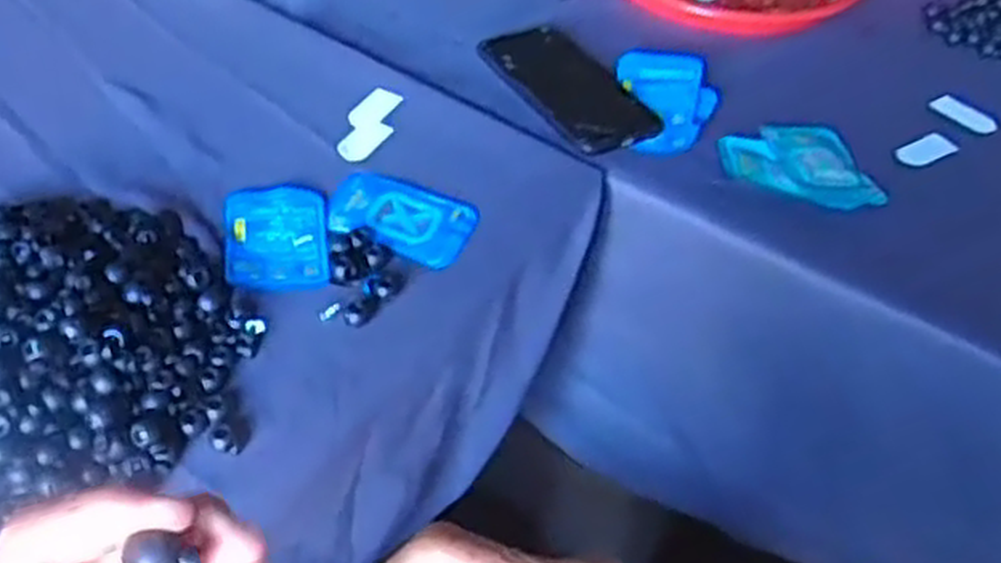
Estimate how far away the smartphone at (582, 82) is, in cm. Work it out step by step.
Opposite edges: (514, 31), (635, 145)
Real size across the line of sight ≈ 13.2 cm
Size in the image = √((635 - 514)² + (145 - 31)²) = 166 px
Focal length ≈ 1010 px
Depth = focal length × real size / size in the image = 1010 × 13.2 / 166 = 80.3 cm
